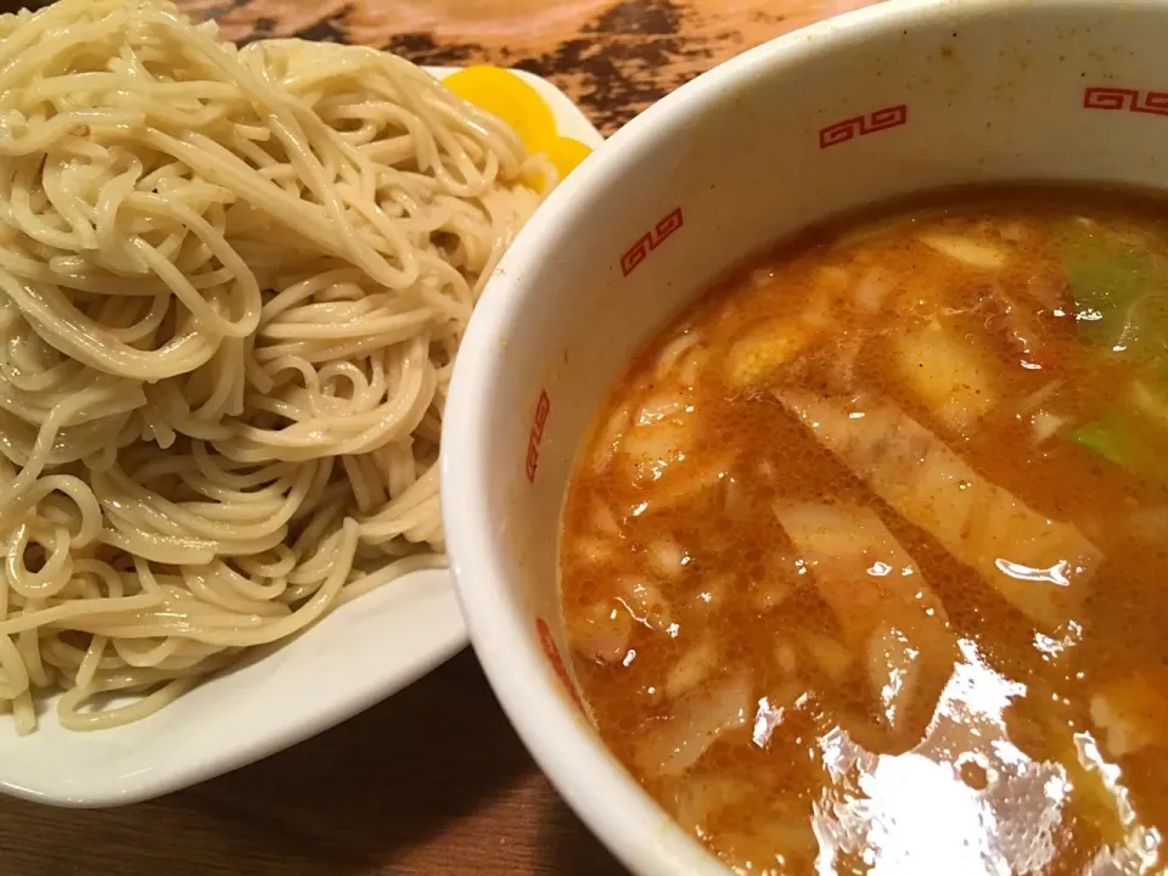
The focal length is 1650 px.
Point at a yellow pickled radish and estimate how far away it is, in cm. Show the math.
Pixel: (518, 114)
Opposite edges: (466, 68), (576, 164)
Apparent span = √((576 − 466)² + (164 − 68)²) = 146 px
Actual span ≈ 3.0 cm
Depth = focal length × actual span ÷ apparent span = 1650 × 3.0 ÷ 146 = 33.9 cm
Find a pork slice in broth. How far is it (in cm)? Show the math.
Pixel: (955, 505)
Opposite edges: (782, 388), (1082, 597)
Apparent span = √((1082 − 782)² + (597 − 388)²) = 366 px
Actual span ≈ 4.7 cm
Depth = focal length × actual span ÷ apparent span = 1650 × 4.7 ÷ 366 = 21.2 cm
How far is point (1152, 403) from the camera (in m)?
0.22
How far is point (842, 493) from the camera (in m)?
0.22
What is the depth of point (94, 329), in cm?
27.4
